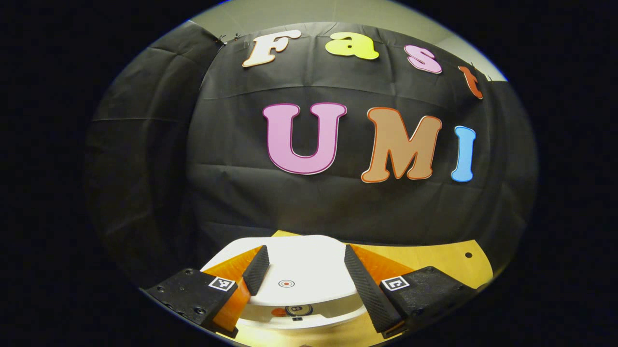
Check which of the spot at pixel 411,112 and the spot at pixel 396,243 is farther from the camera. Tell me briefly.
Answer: The spot at pixel 396,243, I'd say.
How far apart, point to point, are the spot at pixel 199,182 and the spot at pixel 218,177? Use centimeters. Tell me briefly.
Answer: Roughly 13.1 centimeters.
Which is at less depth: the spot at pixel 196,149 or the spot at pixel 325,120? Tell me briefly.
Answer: The spot at pixel 325,120 is closest.
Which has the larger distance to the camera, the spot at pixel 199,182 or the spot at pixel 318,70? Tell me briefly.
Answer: I'd go with the spot at pixel 199,182.
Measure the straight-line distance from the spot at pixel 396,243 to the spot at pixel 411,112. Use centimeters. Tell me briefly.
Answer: My estimate is 66.4 centimeters.
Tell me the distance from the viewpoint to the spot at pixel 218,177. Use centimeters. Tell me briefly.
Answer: 61.0 centimeters or so.
